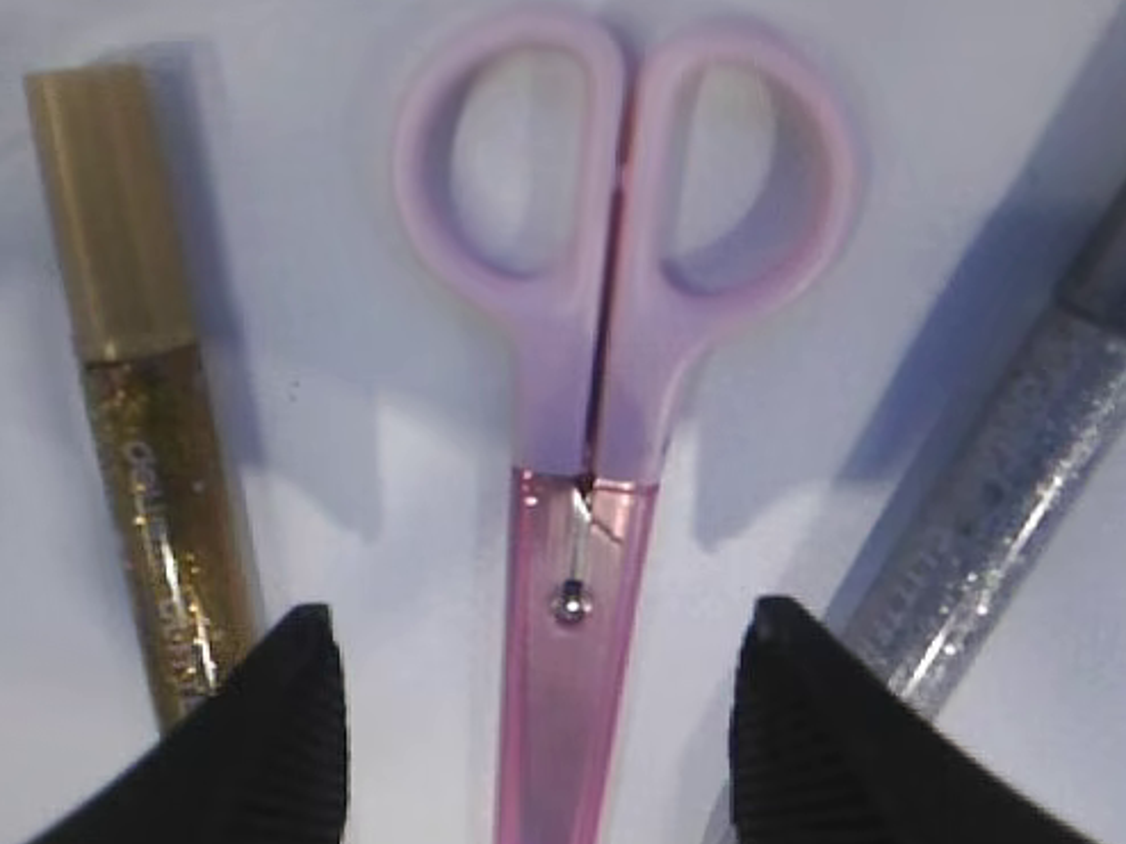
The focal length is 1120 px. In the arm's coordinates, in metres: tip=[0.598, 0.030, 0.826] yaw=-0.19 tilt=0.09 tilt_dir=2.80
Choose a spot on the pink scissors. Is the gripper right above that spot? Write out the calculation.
Pink scissors: pixel (596, 418)
Where the gripper would land: (545, 520)
Gap right in the picture: about 0.007 m
Gap up in the picture: about 0.013 m
Picture right, in the arm's axes = (cos(yaw), sin(yaw)) = (cos(-0.19), sin(-0.19)) = (0.982, -0.189)
Picture up, in the arm's axes = (-sin(yaw), cos(yaw)) = (0.189, 0.982)
Move = gap right * picture right + gap up * picture up = 0.007 * (0.982, -0.189) + 0.013 * (0.189, 0.982) = (0.009, 0.011) m
New position = tip + move = (0.598, 0.030) + (0.009, 0.011) = (0.607, 0.041) m
Length of the move = sqrt(0.009^2 + 0.011^2) = 0.014 m
Lined up (within 0.02 m)? 0.014 < 0.02, so yes
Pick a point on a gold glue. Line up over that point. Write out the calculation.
Gold glue: pixel (153, 466)
Where the gripper would land: (545, 520)
Gap right in the picture: about -0.047 m
Gap up in the picture: about 0.009 m
Picture right, in the arm's axes = (cos(yaw), sin(yaw)) = (cos(-0.19), sin(-0.19)) = (0.982, -0.189)
Picture up, in the arm's axes = (-sin(yaw), cos(yaw)) = (0.189, 0.982)
Move = gap right * picture right + gap up * picture up = -0.047 * (0.982, -0.189) + 0.009 * (0.189, 0.982) = (-0.044, 0.018) m
New position = tip + move = (0.598, 0.030) + (-0.044, 0.018) = (0.554, 0.048) m
Length of the move = sqrt((-0.044)^2 + 0.018^2) = 0.048 m
Lined up to begin with (within 0.02 m)? 0.048 >= 0.02, so no
